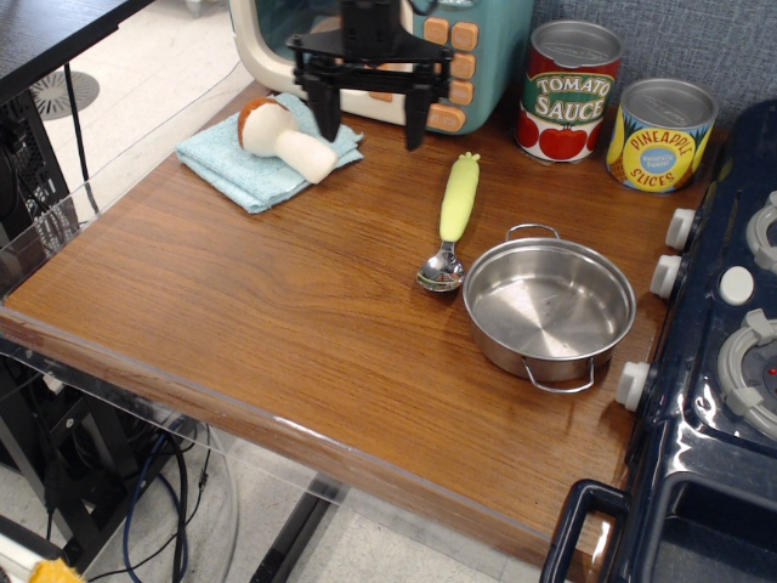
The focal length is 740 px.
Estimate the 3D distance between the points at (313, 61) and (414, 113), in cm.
7.1
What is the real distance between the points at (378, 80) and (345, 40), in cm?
3.5
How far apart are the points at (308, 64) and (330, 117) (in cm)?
3.6
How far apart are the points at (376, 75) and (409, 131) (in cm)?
4.1
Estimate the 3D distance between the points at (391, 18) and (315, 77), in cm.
6.0
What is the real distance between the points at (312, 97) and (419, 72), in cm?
7.1
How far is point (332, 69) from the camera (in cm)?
47.1
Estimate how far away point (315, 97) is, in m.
0.471
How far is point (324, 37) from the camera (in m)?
0.463
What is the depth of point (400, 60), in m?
0.445
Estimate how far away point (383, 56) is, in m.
0.444
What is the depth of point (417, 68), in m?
0.456
